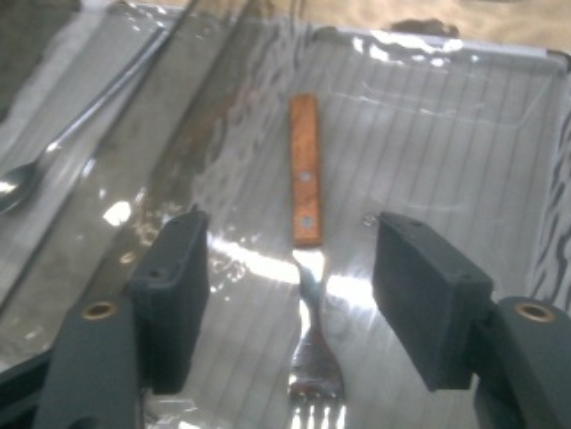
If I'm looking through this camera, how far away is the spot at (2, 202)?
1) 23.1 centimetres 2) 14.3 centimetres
1)
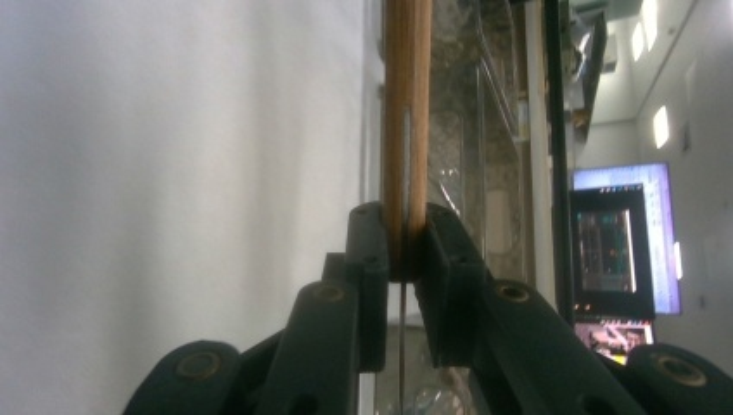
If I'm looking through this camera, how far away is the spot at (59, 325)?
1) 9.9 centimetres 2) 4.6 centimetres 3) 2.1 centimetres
1)
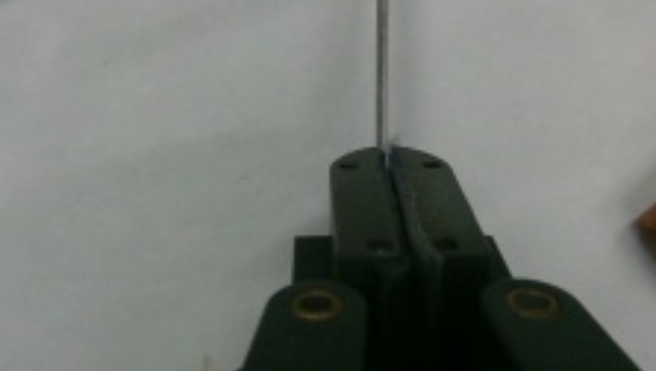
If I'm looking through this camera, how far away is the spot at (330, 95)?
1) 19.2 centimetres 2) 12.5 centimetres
2)
